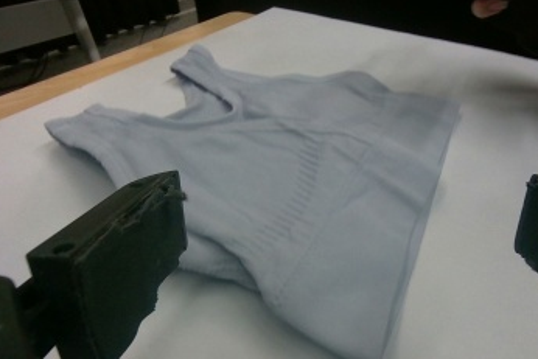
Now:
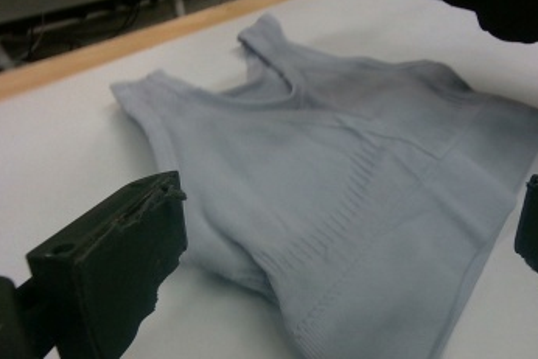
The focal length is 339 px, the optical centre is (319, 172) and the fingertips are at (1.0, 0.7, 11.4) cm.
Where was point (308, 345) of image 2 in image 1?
[289, 310]
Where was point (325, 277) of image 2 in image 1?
[293, 253]
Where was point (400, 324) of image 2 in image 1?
[364, 280]
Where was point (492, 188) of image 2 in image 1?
[419, 163]
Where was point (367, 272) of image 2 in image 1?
[328, 244]
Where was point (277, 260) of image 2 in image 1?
[248, 245]
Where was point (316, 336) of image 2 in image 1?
[294, 301]
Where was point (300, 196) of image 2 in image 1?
[258, 192]
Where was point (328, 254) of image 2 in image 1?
[292, 234]
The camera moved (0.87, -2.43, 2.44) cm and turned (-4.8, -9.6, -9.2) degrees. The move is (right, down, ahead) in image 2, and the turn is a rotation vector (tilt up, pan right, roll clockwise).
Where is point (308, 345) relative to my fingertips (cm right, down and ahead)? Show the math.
In image 1: (289, 310)
Lens distortion: small
With the camera's turn undone = (289, 310) rotated by (4.8, 9.6, 9.2) degrees = (327, 275)
Disparity in y = 275 - 345 = -70 px
Pixels from centre = 275 - 172 = 103 px
Depth = (focal length · move down - pixels from centre · move ahead) / disparity = (339 · (-2.43) - 103 · 2.44) / (-70) = (-823.77 - 251.32) / (-70) = -1075.09 / (-70) = 15.4 cm
Right of the camera = (x - centre x) · depth / focal length = (308 - 319) · 15.4 / 339 = -0.5 cm
Down from the camera = (y - centre y) · depth / focal length = (345 - 172) · 15.4 / 339 = 7.9 cm
From the fingertips = (right, down, depth) - fingertips = (-0.5, 7.9, 15.4) - (1.0, 0.7, 11.4) = (-1.5, 7.2, 4.0) cm
Would closing now pinch that exact spot? no
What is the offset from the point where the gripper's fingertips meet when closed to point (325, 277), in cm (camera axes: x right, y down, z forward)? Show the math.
In image 1: (293, 253)
Lens distortion: small
With the camera's turn undone = (293, 253) rotated by (4.8, 9.6, 9.2) degrees = (340, 223)
Disparity in y = 223 - 277 = -54 px
Pixels from centre = 223 - 172 = 51 px
Depth = (focal length · move down - pixels from centre · move ahead) / disparity = (339 · (-2.43) - 51 · 2.44) / (-54) = (-823.77 - 124.44) / (-54) = -948.21 / (-54) = 17.6 cm
Right of the camera = (x - centre x) · depth / focal length = (325 - 319) · 17.6 / 339 = 0.3 cm
Down from the camera = (y - centre y) · depth / focal length = (277 - 172) · 17.6 / 339 = 5.5 cm
From the fingertips = (right, down, depth) - fingertips = (0.3, 5.5, 17.6) - (1.0, 0.7, 11.4) = (-0.7, 4.8, 6.2) cm
Would closing now pinch that exact spot? no
